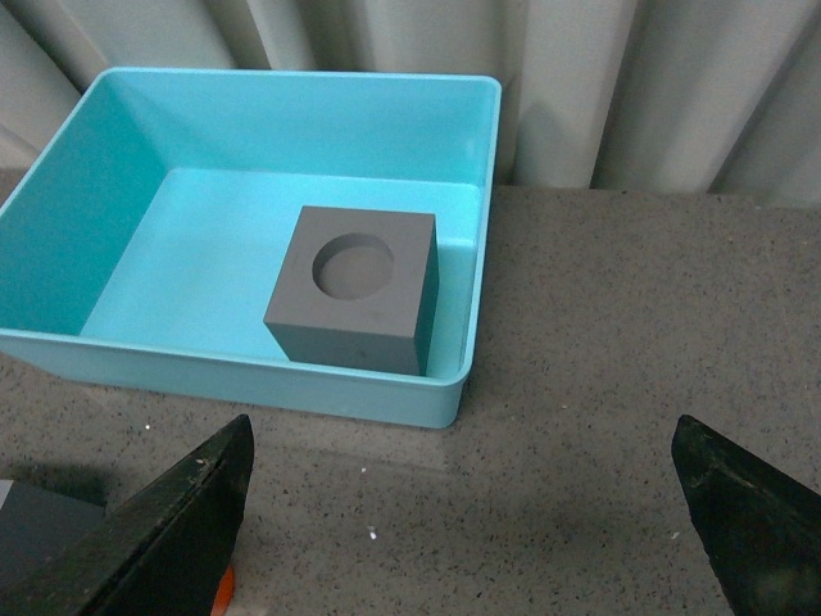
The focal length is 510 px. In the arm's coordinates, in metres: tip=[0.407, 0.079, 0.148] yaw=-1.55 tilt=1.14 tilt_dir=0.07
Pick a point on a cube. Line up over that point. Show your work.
Cube: pixel (352, 304)
Spot straight below the gripper: (467, 589)
Offset right in the picture ≈ -0.057 m
Offset up in the picture ≈ 0.135 m
Picture right, in the arm's axes = (cos(yaw), sin(yaw)) = (cos(-1.55), sin(-1.55)) = (0.021, -1.000)
Picture up, in the arm's axes = (-sin(yaw), cos(yaw)) = (1.000, 0.021)
Move = offset right × picture right + offset up × picture up = -0.057 × (0.021, -1.000) + 0.135 × (1.000, 0.021) = (0.134, 0.060) m
Goal = tip + move = (0.407, 0.079) + (0.134, 0.060) = (0.541, 0.139) m
Length of the move = √(0.134² + 0.060²) = 0.147 m
Lined up to begin with (within 0.02 m)? 0.147 ≥ 0.02, so no
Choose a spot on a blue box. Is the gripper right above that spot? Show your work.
Blue box: pixel (146, 227)
Spot straight below the gripper: (467, 589)
Offset right in the picture ≈ -0.265 m
Offset up in the picture ≈ 0.280 m
Picture right, in the arm's axes = (cos(yaw), sin(yaw)) = (cos(-1.55), sin(-1.55)) = (0.021, -1.000)
Picture up, in the arm's axes = (-sin(yaw), cos(yaw)) = (1.000, 0.021)
Move = offset right × picture right + offset up × picture up = -0.265 × (0.021, -1.000) + 0.280 × (1.000, 0.021) = (0.274, 0.271) m
Goal = tip + move = (0.407, 0.079) + (0.274, 0.271) = (0.681, 0.350) m
Length of the move = √(0.274² + 0.271²) = 0.385 m
Lined up (within 0.02 m)? 0.385 ≥ 0.02, so no
